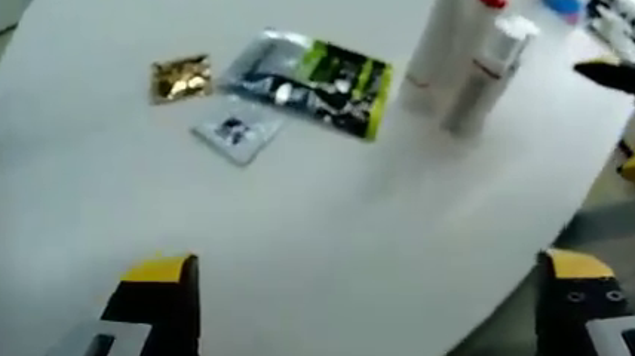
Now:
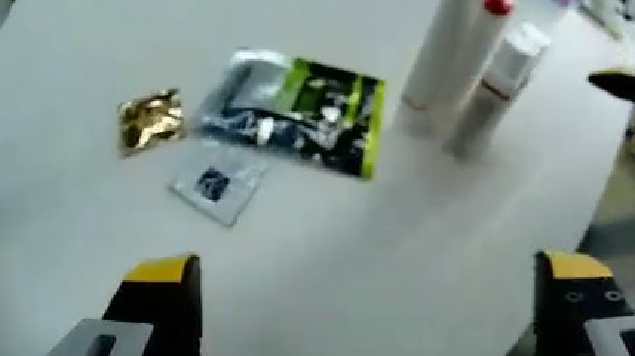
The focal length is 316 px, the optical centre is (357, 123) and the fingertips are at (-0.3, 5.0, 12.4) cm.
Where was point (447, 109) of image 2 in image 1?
[446, 88]
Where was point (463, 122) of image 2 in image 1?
[459, 99]
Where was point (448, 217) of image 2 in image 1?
[443, 181]
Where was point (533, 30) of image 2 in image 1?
[523, 20]
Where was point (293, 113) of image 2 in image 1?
[309, 82]
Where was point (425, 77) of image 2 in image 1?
[426, 58]
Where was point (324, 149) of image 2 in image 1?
[334, 113]
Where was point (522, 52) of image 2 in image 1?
[511, 36]
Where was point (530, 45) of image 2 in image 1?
[518, 31]
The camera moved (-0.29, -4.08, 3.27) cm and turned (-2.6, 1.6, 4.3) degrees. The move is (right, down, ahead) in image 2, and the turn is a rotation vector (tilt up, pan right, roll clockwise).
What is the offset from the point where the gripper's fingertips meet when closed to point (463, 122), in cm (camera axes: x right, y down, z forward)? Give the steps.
Same point in image 1: (459, 99)
Lens distortion: small
Corrected for the turn = (459, 99) rotated by (2.6, -1.6, -4.3) degrees = (447, 78)
Shift in y = 78 − 122 = -44 px
Pixels from centre = 78 − 123 = -45 px
Depth = (focal length × move down − pixels from centre × move ahead) ÷ shift = (316 × (-4.08) − (-45) × 3.27) ÷ (-44) = (-1289.28 − (-147.15)) ÷ (-44) = -1142.13 ÷ (-44) = 26.0 cm
Right of the camera ≈ 9.0 cm
Down from the camera ≈ -0.1 cm
Offset = (right, down, depth) − fingertips = (9.0, -0.1, 26.0) − (-0.3, 5.0, 12.4) = (9.3, -5.1, 13.6) cm
Would the fingertips close on that exact spot? no
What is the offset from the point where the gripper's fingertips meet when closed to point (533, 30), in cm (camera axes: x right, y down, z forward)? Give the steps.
Same point in image 1: (523, 20)
Lens distortion: too large to triangulate
Estimated depth ≈ 21.5 cm
Right of the camera ≈ 13.9 cm
Down from the camera ≈ -7.4 cm
Offset = (right, down, depth) − fingertips = (13.9, -7.4, 21.5) − (-0.3, 5.0, 12.4) = (14.2, -12.4, 9.1) cm
Would the fingertips close on that exact spot? no
